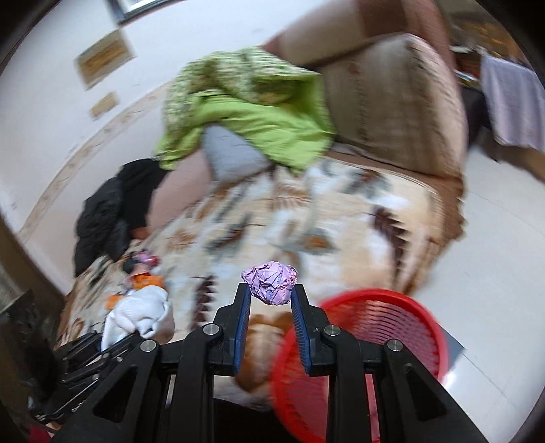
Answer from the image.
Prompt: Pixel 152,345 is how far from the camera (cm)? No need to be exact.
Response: Roughly 7 centimeters.

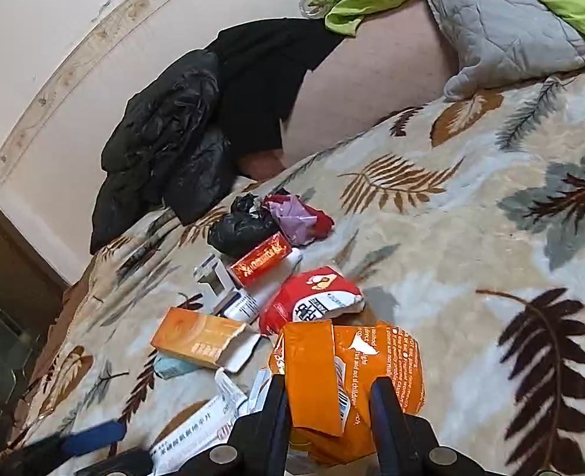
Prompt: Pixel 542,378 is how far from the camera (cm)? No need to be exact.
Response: Roughly 15 centimeters.

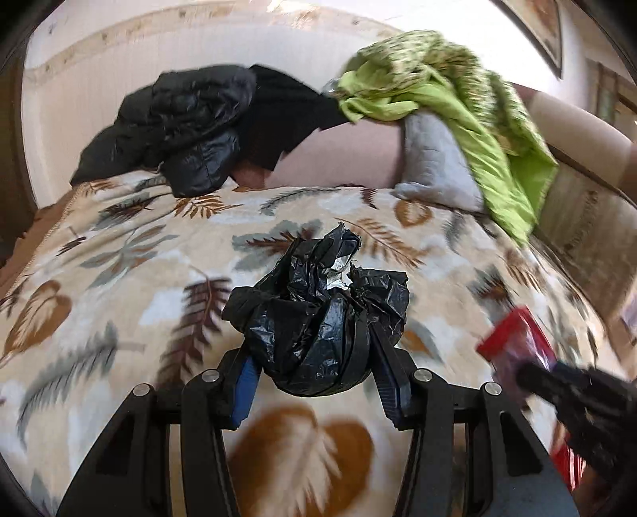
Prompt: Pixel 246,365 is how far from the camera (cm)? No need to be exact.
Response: Roughly 9 centimeters.

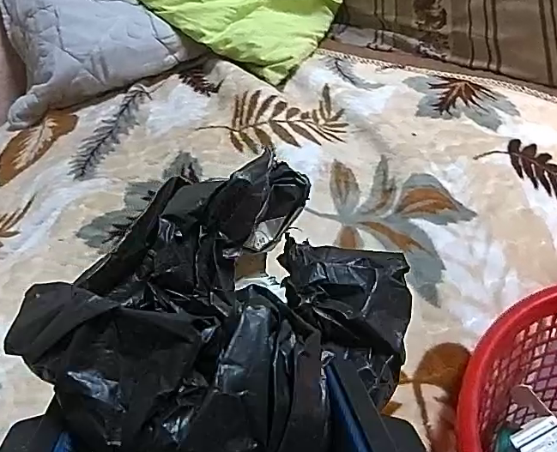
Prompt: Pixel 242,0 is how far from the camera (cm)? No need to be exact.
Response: Roughly 71 centimeters.

